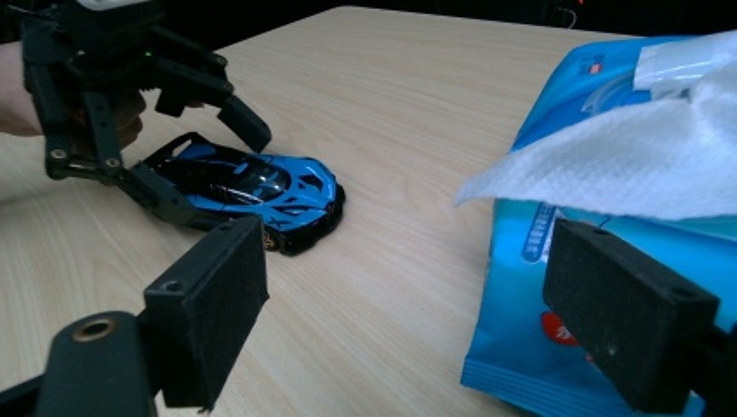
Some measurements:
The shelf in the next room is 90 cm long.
1. Which sits closer to the camera, the car at x=252, y=186 or the surface at x=280, y=329, in this frame?
The surface at x=280, y=329 is closest.
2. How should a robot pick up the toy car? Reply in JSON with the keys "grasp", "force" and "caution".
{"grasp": "close the jaws on both sides of the body", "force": "gentle but firm", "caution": "avoid pulling on the rear wing, and keep it from rolling"}
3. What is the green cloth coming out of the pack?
The cloth-like sheet coming out of the pack is white, not green, and it looks like a wipe.
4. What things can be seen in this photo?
A toy car, a soft pack with a white wipe sticking out, a wooden-looking tabletop, black gripper parts and part of a person's hand are in view.
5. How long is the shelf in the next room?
The shelf in the next room is 90 cm long.
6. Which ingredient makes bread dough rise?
Yeast
7. Looking at this photo, what's the depth of the pack at x=513, y=311?
Approximately 12.3 cm.
